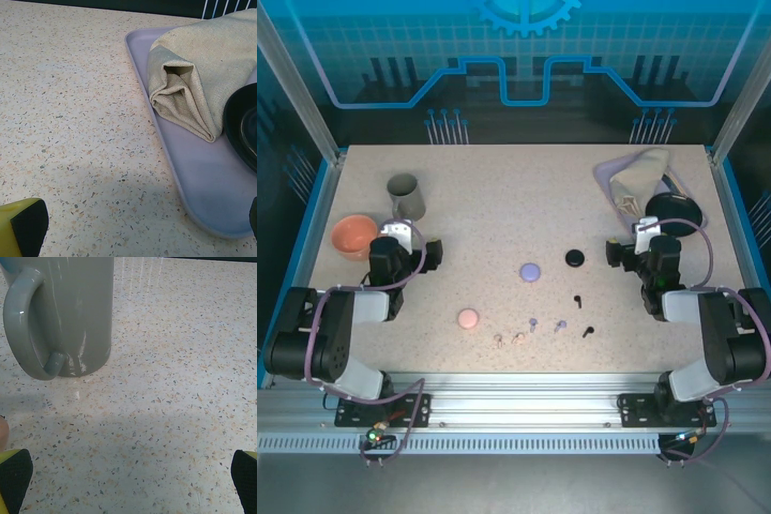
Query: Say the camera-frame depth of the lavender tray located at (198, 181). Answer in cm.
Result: 17.6 cm
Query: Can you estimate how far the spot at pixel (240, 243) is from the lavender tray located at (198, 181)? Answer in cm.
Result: 5.4 cm
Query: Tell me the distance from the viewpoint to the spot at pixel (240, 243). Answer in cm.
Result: 14.7 cm
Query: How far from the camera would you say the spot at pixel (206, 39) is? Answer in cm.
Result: 26.3 cm
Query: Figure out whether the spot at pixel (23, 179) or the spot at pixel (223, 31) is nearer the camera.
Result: the spot at pixel (23, 179)
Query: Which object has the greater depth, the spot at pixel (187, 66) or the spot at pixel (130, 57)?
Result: the spot at pixel (130, 57)
